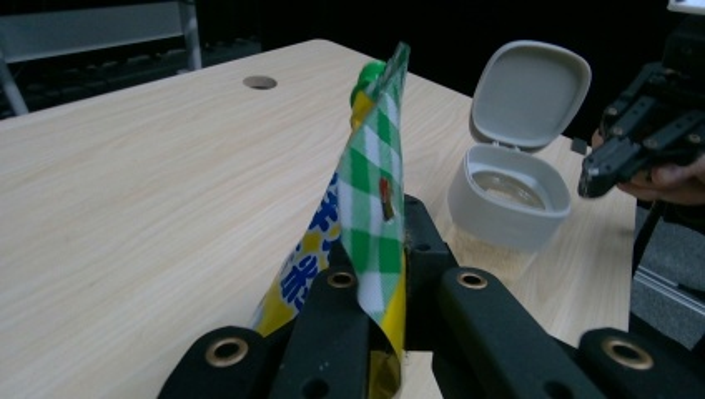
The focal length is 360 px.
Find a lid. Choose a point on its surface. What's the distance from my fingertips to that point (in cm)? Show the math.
Where the fingertips would meet: pixel (383, 223), depth ≈ 11.4 cm
Lid: pixel (532, 87), depth ≈ 26.8 cm
Ahead = object depth - fingertip depth = 26.8 - 11.4 = 15.4 cm
Right of the fingertips ≈ 12.5 cm
Down from the fingertips ≈ -9.1 cm
Straight-line distance = √(ahead² + right² + down²) = √(15.4² + 12.5² + (-9.1)²) = 21.8 cm
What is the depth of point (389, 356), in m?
0.069
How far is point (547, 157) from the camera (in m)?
0.500
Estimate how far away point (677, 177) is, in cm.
25.4
